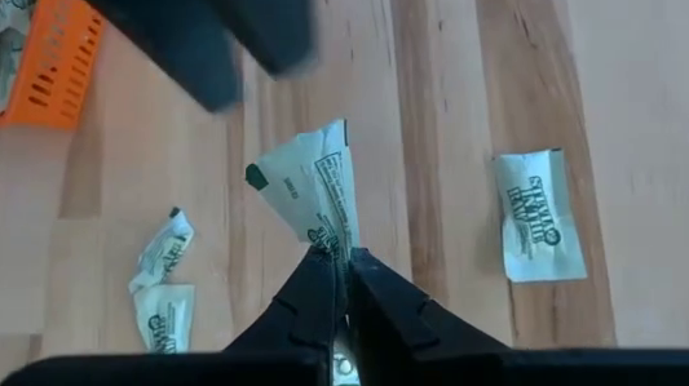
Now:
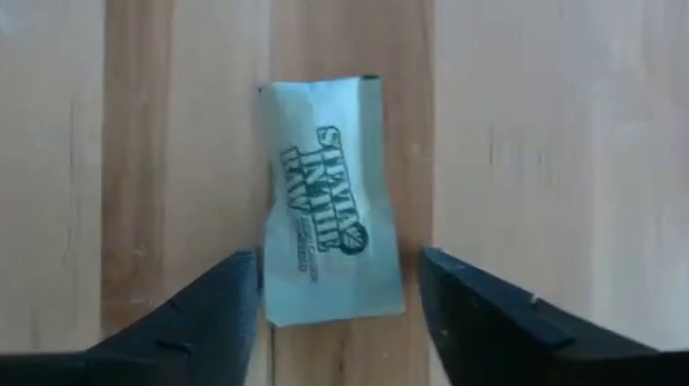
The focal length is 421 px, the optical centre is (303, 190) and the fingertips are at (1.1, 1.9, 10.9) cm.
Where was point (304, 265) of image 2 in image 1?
[525, 250]
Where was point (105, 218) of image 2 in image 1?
[411, 231]
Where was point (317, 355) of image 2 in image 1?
[538, 302]
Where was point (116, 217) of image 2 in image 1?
[417, 232]
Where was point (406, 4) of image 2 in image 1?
[568, 108]
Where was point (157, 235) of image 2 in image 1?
[439, 240]
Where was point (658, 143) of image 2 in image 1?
out of view
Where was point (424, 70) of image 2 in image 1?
[585, 141]
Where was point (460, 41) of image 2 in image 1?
[604, 124]
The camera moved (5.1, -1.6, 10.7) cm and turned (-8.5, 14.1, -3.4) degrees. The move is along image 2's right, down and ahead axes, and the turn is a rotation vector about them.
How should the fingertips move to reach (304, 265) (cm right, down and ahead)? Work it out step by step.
Match in image 1: (525, 250)
Lens distortion: small
Corrected for the turn = (525, 250) rotated by (8.5, -14.1, 3.4) degrees = (402, 193)
Shift in x = 402 − 304 = 98 px
Pixels from centre = 402 − 303 = 99 px
Depth = (focal length × move right − pixels from centre × move ahead) ÷ shift = (421 × 5.1 − 99 × 10.7) ÷ 98 = (2147.1 − 1059.3) ÷ 98 = 1087.8 ÷ 98 = 11.1 cm
Right of the camera = (x − centre x) × depth ÷ focal length = (304 − 303) × 11.1 ÷ 421 = 0.0 cm
Down from the camera = (y − centre y) × depth ÷ focal length = (265 − 190) × 11.1 ÷ 421 = 2.0 cm
From the fingertips = (right, down, depth) − fingertips = (0.0, 2.0, 11.1) − (1.1, 1.9, 10.9) = (-1.1, 0.1, 0.2) cm
If I closed now, would that point be between the fingertips? yes
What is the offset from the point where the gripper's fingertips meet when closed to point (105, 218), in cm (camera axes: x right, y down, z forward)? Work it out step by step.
Match in image 1: (411, 231)
Lens distortion: small
Corrected for the turn = (411, 231) rotated by (8.5, -14.1, 3.4) degrees = (304, 171)
Shift in x = 304 − 105 = 199 px
Pixels from centre = 304 − 303 = 1 px
Depth = (focal length × move right − pixels from centre × move ahead) ÷ shift = (421 × 5.1 − 1 × 10.7) ÷ 199 = (2147.1 − 10.7) ÷ 199 = 2136.4 ÷ 199 = 10.7 cm
Right of the camera = (x − centre x) × depth ÷ focal length = (105 − 303) × 10.7 ÷ 421 = -5.0 cm
Down from the camera = (y − centre y) × depth ÷ focal length = (218 − 190) × 10.7 ÷ 421 = 0.7 cm
From the fingertips = (right, down, depth) − fingertips = (-5.0, 0.7, 10.7) − (1.1, 1.9, 10.9) = (-6.1, -1.2, -0.2) cm
If I closed now, would that point be between the fingertips? no
